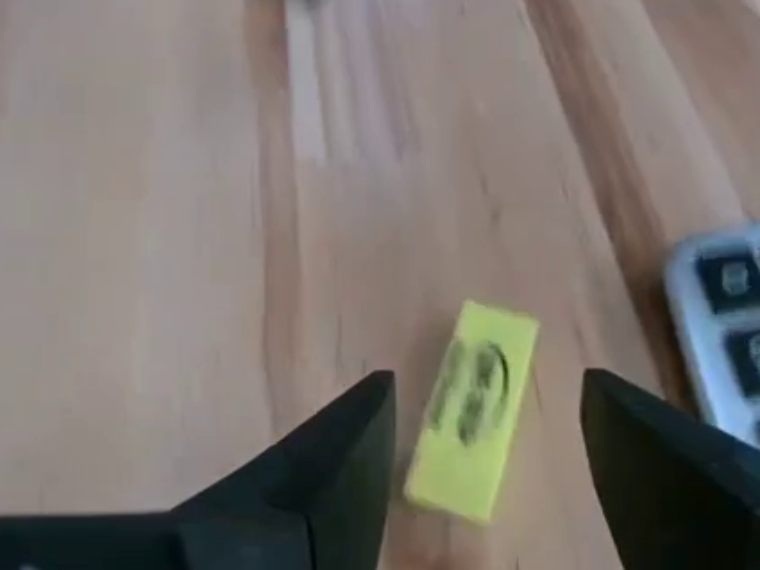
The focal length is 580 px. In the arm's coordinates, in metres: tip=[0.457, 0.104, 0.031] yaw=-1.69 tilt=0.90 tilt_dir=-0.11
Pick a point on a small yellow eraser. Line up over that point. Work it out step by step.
Small yellow eraser: at (471, 406)
Where the gripper would land: (490, 435)
Gap right in the picture ≈ -0.005 m
Gap up in the picture ≈ 0.006 m
Picture right, in the arm's axes = (cos(yaw), sin(yaw)) = (cos(-1.69), sin(-1.69)) = (-0.119, -0.993)
Picture up, in the arm's axes = (-sin(yaw), cos(yaw)) = (0.993, -0.119)
Move = gap right * picture right + gap up * picture up = -0.005 * (-0.119, -0.993) + 0.006 * (0.993, -0.119) = (0.007, 0.004) m
Goal = tip + move = (0.457, 0.104) + (0.007, 0.004) = (0.464, 0.108) m
Length of the move = sqrt(0.007^2 + 0.004^2) = 0.008 m
Already lined up (within 0.02 m)? 0.008 < 0.02, so yes
